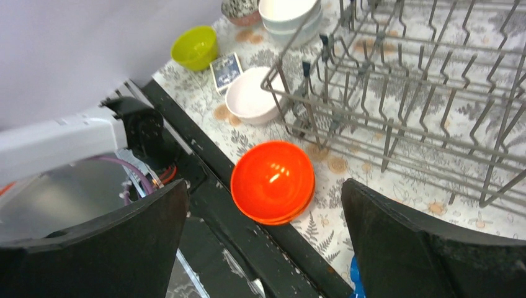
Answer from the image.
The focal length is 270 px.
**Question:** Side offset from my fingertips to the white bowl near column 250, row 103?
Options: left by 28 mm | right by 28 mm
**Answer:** left by 28 mm

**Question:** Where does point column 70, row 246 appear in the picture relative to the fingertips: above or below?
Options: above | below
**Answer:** below

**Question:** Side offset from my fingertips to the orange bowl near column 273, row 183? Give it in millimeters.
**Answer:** right by 11 mm

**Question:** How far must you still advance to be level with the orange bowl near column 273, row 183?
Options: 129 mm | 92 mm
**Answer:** 129 mm

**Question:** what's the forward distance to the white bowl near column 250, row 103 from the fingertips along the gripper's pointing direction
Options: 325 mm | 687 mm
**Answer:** 325 mm

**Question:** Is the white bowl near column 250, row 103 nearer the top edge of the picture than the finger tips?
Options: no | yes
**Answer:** yes

